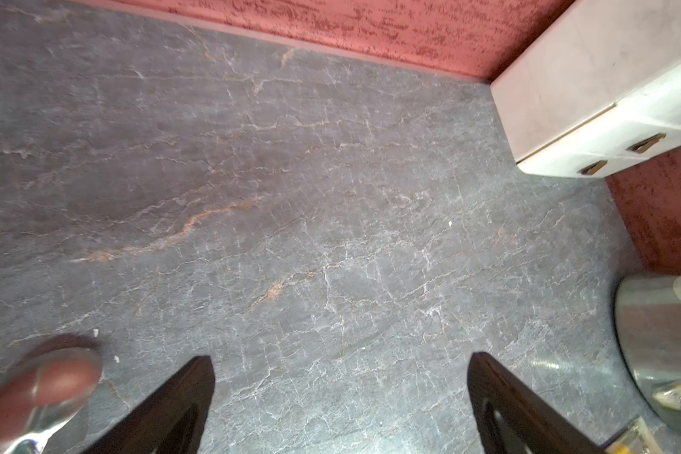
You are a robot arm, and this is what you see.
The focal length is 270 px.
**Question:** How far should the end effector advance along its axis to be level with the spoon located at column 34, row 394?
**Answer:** 0.056 metres

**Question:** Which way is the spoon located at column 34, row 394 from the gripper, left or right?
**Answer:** left

